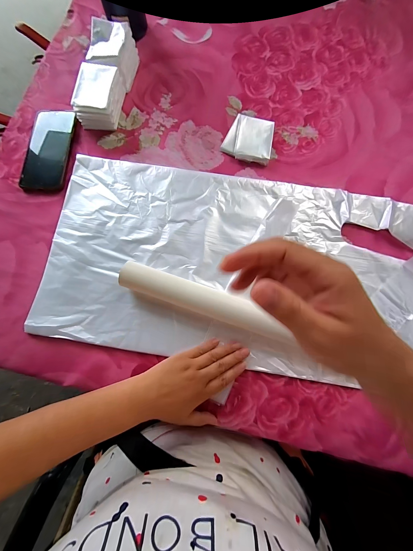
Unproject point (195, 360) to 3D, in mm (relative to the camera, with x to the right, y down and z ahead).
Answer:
(-15, 115, 299)

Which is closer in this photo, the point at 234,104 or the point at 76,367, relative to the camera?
the point at 76,367

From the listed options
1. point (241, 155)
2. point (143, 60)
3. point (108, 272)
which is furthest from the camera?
point (143, 60)

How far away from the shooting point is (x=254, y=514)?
201 millimetres

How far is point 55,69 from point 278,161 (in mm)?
483

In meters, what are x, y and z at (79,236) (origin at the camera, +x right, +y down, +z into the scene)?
(-0.206, -0.063, 0.359)

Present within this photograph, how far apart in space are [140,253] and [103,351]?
15.8 centimetres

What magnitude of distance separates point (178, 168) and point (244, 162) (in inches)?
4.62

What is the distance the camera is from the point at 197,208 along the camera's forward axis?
1.207 ft

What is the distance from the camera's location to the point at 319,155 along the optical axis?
0.396 metres

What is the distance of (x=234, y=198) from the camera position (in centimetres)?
37.2

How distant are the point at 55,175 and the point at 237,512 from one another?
0.513m

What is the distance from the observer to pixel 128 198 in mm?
374

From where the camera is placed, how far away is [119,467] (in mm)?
319

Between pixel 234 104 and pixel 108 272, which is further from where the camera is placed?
pixel 234 104

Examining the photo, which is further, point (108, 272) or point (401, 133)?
point (401, 133)

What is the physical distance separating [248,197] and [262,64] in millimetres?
295

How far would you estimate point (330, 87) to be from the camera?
426 millimetres

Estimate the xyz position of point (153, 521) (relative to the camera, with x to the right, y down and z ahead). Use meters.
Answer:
(-0.044, 0.204, 0.183)

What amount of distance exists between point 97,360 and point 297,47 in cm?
68.9

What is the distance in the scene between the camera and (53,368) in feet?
1.058

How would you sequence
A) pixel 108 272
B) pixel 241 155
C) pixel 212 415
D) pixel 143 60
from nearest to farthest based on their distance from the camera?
pixel 212 415, pixel 108 272, pixel 241 155, pixel 143 60

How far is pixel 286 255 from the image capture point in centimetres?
13.8
